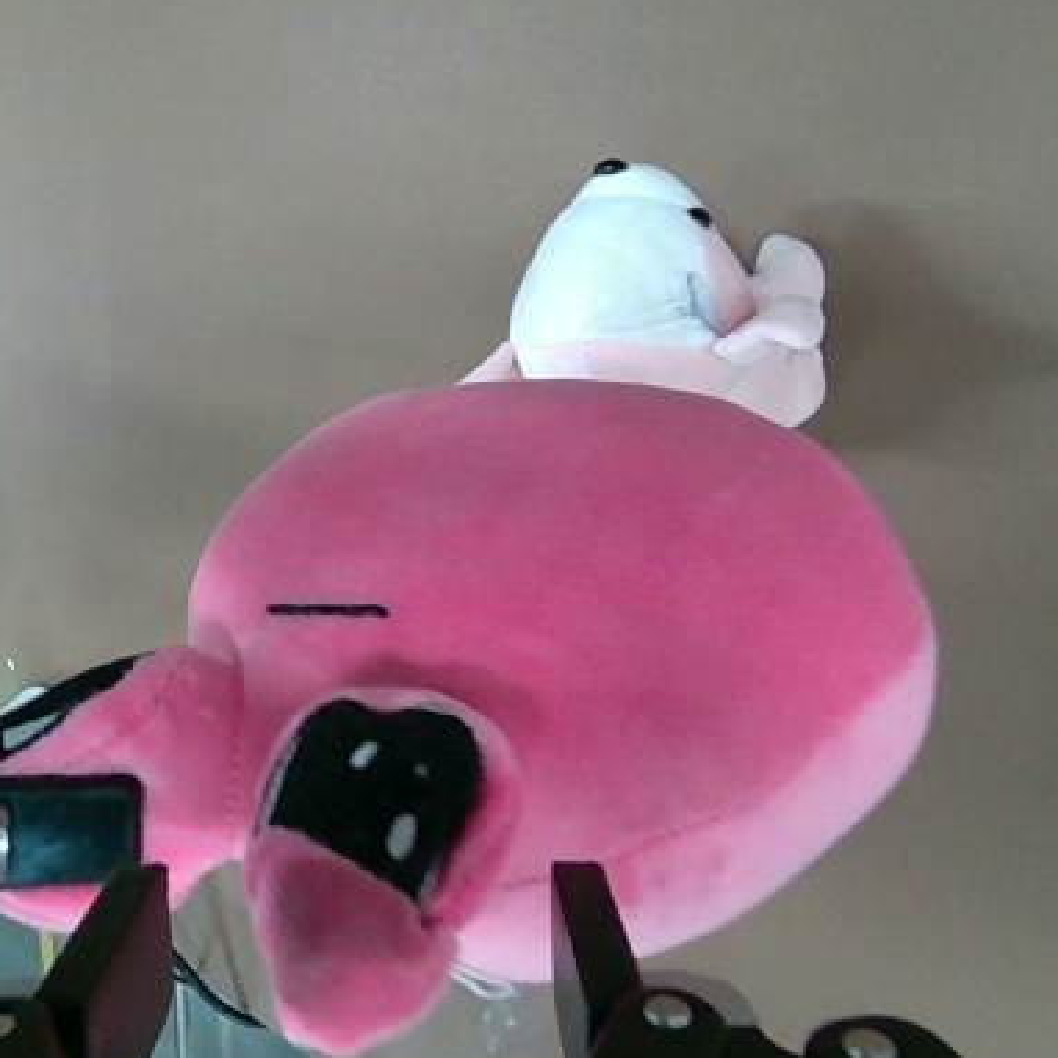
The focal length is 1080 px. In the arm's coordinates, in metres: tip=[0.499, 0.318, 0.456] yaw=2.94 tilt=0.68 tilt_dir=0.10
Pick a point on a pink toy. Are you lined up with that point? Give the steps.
Pink toy: at (522, 627)
Spot straight below the gripper: (357, 909)
Offset right in the picture ≈ -0.008 m (as if seen from straight overhead; perspective puts the point's pixel right of the landing spot)
Offset up in the picture ≈ 0.024 m
Picture right, in the arm's axes = (cos(yaw), sin(yaw)) = (cos(2.94), sin(2.94)) = (-0.980, 0.200)
Picture up, in the arm's axes = (-sin(yaw), cos(yaw)) = (-0.200, -0.980)
Move = offset right × picture right + offset up × picture up = -0.008 × (-0.980, 0.200) + 0.024 × (-0.200, -0.980) = (0.003, -0.025) m
Target = tip + move = (0.499, 0.318) + (0.003, -0.025) = (0.502, 0.293) m
Distance to move = √(0.003² + (-0.025)²) = 0.025 m
Lined up (within 0.02 m)? 0.025 ≥ 0.02, so no
